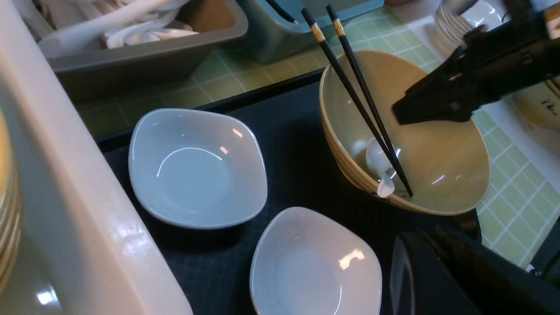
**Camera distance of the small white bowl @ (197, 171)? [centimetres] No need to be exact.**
39 cm

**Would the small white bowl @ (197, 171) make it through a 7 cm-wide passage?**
No

